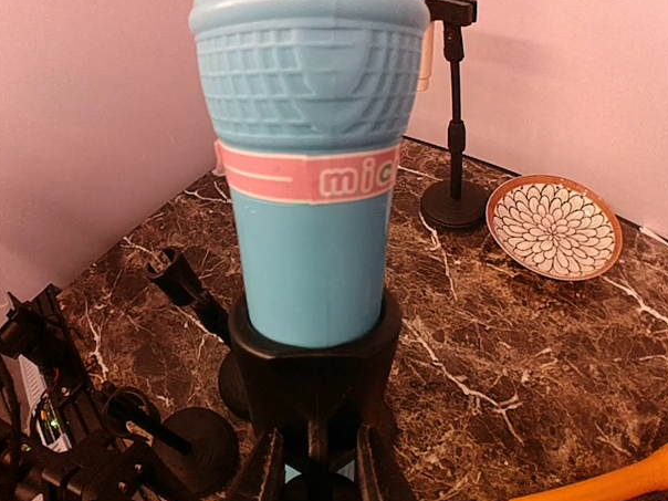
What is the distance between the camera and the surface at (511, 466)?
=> 31.1 centimeters
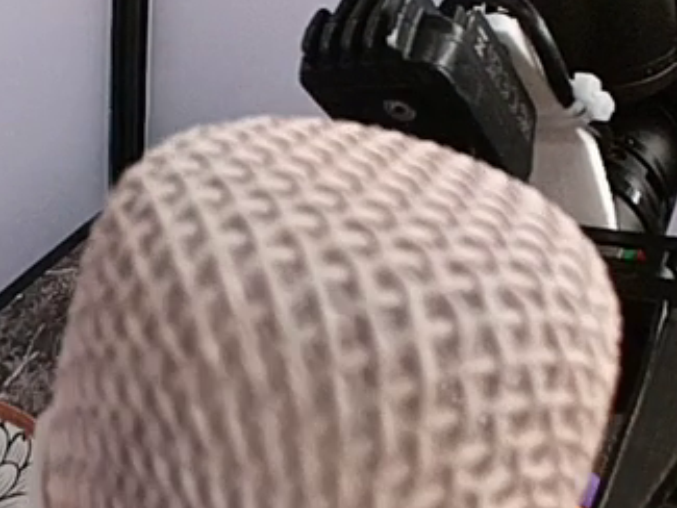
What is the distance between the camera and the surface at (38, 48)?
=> 59.5 centimeters
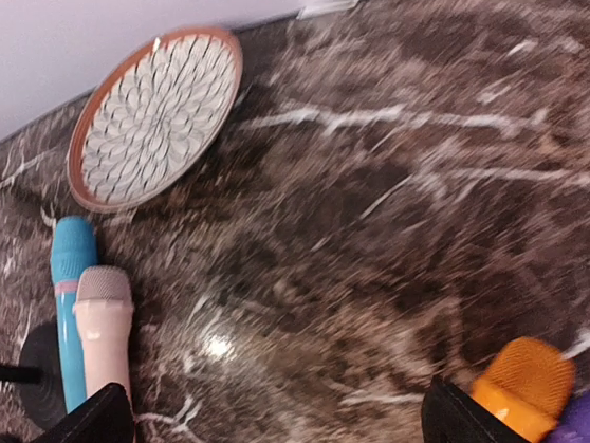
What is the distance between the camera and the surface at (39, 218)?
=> 36.6 centimeters
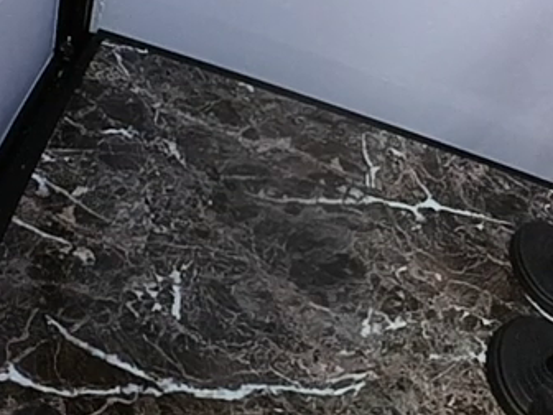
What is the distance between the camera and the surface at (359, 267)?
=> 46.6 centimeters
